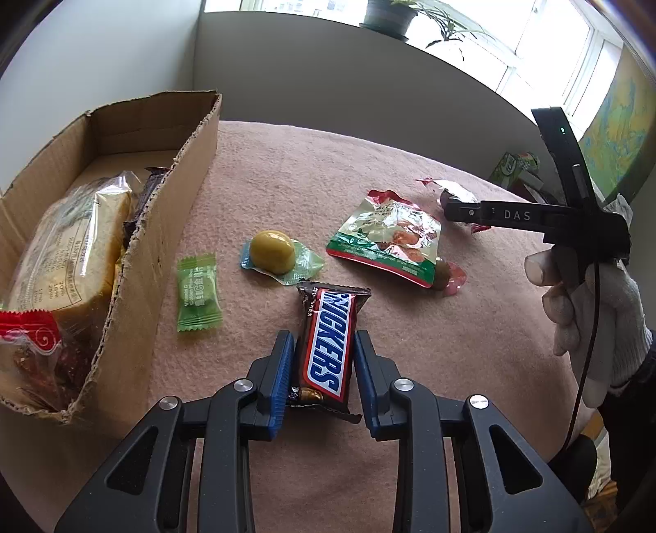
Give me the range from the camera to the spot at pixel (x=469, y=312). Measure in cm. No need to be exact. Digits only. 17
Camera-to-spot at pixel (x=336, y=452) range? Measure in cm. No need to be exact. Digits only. 10
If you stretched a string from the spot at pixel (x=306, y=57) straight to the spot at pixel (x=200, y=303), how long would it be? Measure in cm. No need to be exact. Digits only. 68
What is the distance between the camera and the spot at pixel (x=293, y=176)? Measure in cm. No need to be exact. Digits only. 21
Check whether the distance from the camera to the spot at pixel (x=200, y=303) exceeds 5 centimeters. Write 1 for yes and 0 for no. 1
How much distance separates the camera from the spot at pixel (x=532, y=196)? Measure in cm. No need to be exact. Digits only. 63
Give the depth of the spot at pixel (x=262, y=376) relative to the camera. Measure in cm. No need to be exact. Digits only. 8
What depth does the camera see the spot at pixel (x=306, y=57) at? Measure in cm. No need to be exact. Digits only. 48
